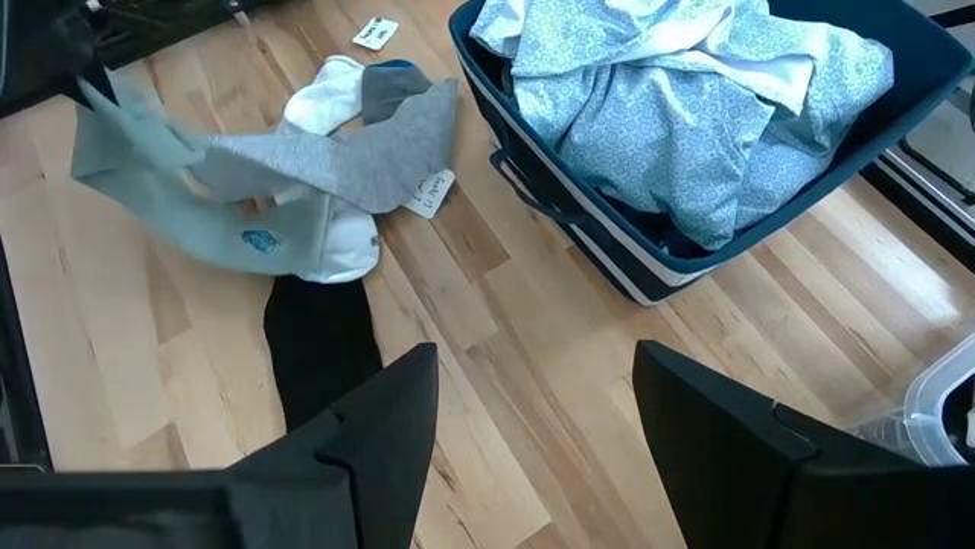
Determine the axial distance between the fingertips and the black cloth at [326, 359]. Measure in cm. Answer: Roughly 26.6 cm.
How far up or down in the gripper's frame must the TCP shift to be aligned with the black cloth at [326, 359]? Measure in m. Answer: Move 0.155 m down.
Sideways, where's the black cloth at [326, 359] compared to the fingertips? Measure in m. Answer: My estimate is 0.153 m to the left.
